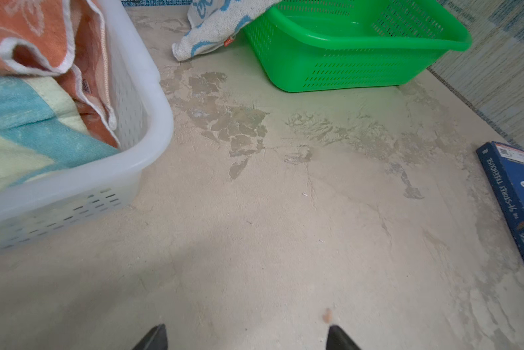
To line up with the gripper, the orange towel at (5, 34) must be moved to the right in this image.
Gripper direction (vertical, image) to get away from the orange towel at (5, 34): down.
